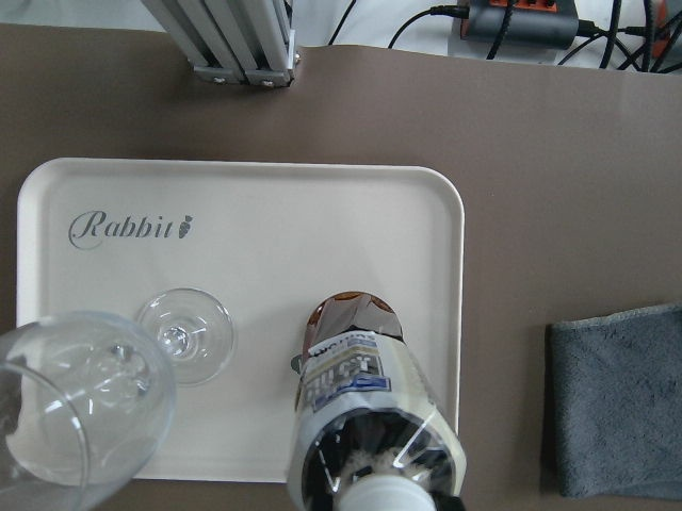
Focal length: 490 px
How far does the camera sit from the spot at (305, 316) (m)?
Roughly 0.353 meters

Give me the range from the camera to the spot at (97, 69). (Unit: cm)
Roughly 34.9 centimeters

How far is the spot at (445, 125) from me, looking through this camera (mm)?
Roughly 352 millimeters

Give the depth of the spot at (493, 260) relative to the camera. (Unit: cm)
Roughly 35.4 centimeters

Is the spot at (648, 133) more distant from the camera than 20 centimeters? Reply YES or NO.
YES

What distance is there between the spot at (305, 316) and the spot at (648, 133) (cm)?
Roughly 27.9 centimeters

